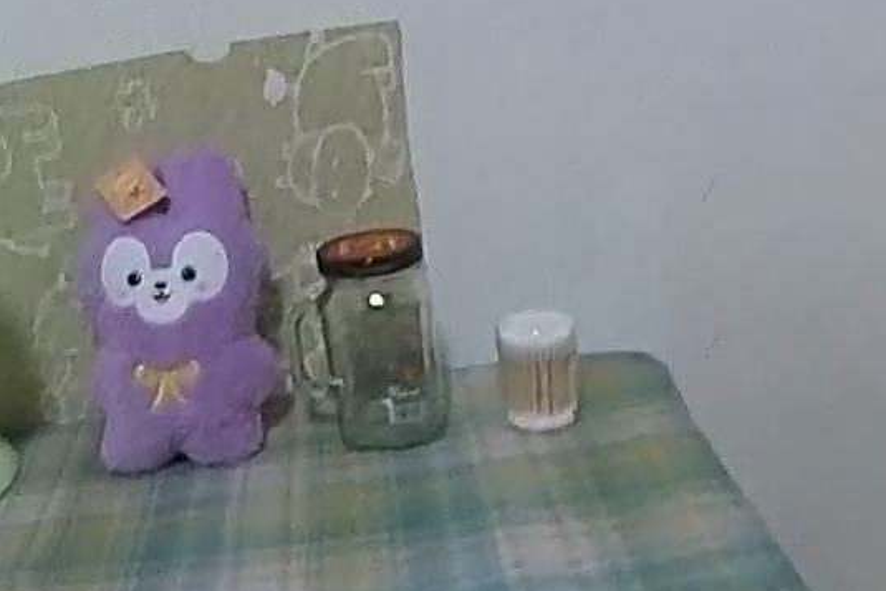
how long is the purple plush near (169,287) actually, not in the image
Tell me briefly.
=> around 21.6 cm
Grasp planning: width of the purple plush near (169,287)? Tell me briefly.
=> Approximately 12.2 cm.
